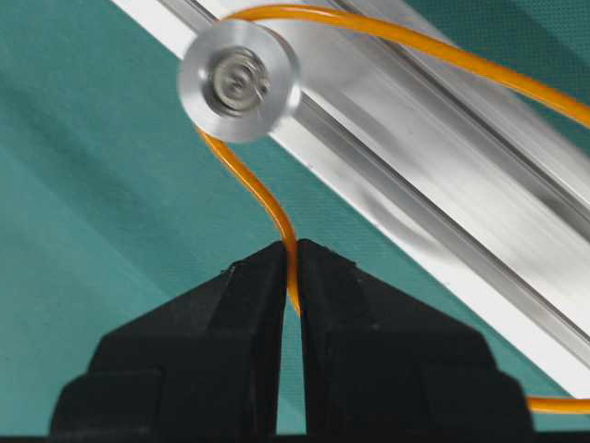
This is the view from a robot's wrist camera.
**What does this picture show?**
A black gripper is at an orange cord that wraps around a round metal pulley on a silver metal rail, over a green surface.

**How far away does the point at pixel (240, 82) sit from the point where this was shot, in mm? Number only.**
166

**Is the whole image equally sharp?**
No, the round metal piece near the top looks a bit blurry, while the rail and green surface look sharper.

